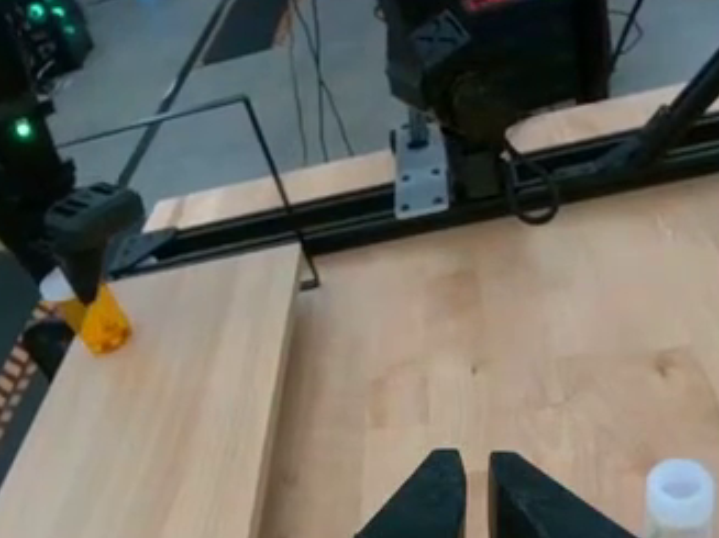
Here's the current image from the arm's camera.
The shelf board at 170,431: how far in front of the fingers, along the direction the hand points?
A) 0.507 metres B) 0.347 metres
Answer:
B)
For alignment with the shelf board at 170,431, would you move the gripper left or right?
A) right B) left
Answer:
B)
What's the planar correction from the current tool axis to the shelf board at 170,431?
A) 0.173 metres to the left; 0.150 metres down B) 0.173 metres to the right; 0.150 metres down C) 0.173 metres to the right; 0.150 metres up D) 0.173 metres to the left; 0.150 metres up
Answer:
A)
